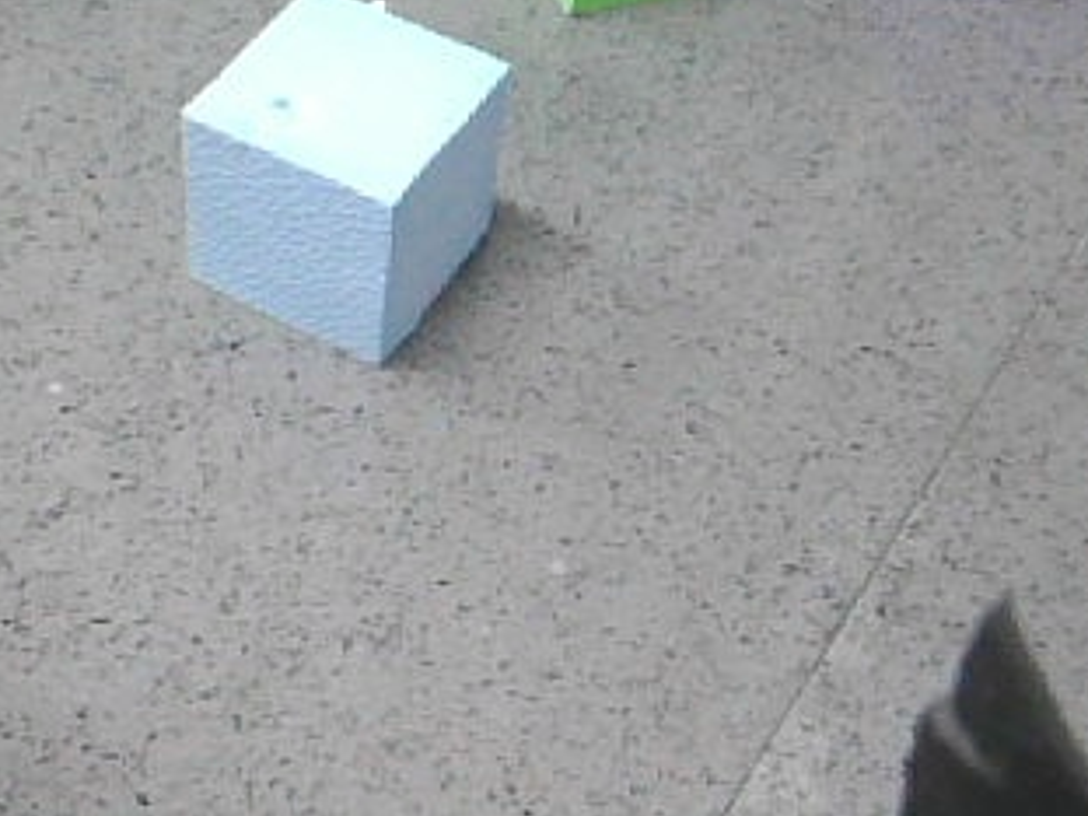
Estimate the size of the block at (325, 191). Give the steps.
Physical span ≈ 8.2 cm
Endpoints: (271, 312), (403, 22)
Apparent span = √((403 − 271)² + (312 − 22)²) = 319 px
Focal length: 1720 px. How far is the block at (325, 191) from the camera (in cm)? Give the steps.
Distance = focal length × physical span / apparent span = 1720 × 8.2 / 319 = 44.2 cm
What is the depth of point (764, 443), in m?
0.438
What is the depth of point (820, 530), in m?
0.422
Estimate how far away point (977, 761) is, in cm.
10.4
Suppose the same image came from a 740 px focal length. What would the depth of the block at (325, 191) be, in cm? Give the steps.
Distance = focal length × physical span / apparent span = 740 × 8.2 / 319 = 19.0 cm
